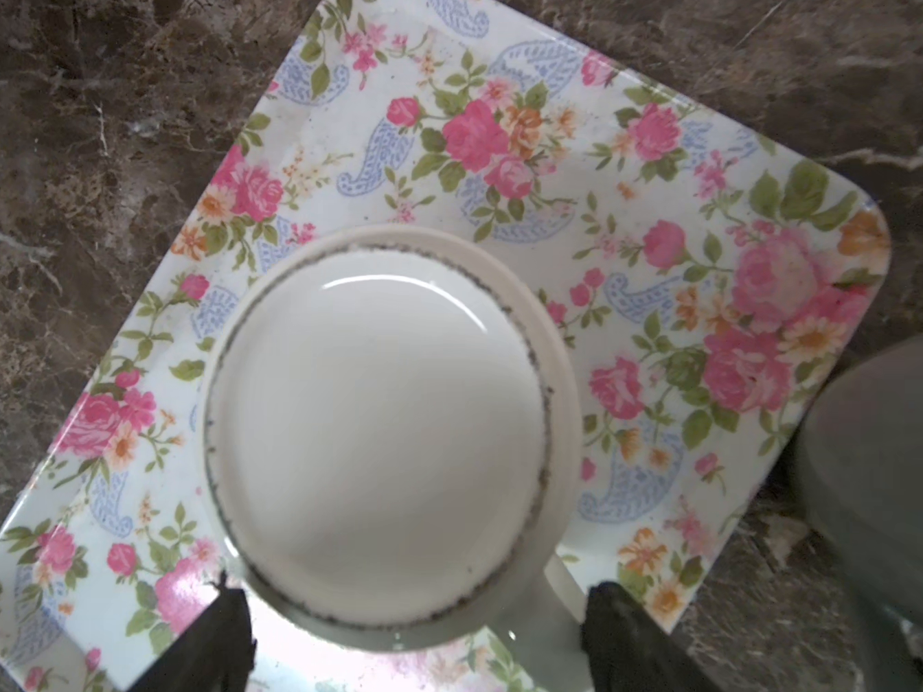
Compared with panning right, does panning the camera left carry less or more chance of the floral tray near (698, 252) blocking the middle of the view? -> Less
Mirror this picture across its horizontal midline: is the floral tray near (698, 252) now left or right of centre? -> Right
